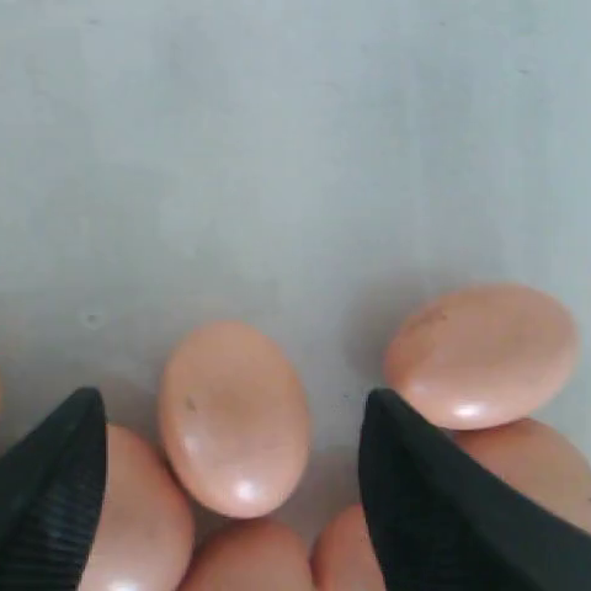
A grasp on the single egg at 237,431 requires a jaw opening of about 4.2 centimeters.
The distance from the camera to the single egg at 237,431 is 16.1 centimeters.
